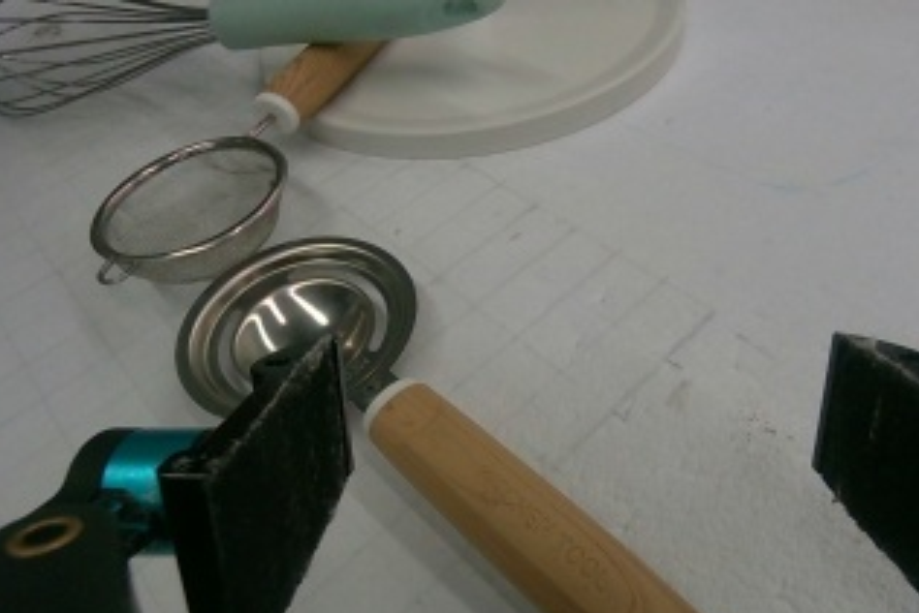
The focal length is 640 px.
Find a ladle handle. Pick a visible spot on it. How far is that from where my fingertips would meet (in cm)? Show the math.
Where the fingertips would meet: pixel (567, 384), depth: about 11.2 cm
Ladle handle: pixel (580, 573), depth: about 13.4 cm
Forward = object depth - fingertip depth = 13.4 - 11.2 = 2.2 cm
Right of the fingertips: about 0.4 cm
Down from the fingertips: about 4.2 cm
Distance = sqrt(forward^2 + right^2 + down^2) = sqrt(2.2^2 + 0.4^2 + 4.2^2) = 4.8 cm
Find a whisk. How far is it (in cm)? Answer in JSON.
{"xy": [36, 50], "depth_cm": 36.1}
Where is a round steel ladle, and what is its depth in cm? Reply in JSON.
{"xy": [318, 286], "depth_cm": 20.3}
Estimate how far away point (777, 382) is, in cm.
17.7
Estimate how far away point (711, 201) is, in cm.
22.4
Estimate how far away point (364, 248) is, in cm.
20.7
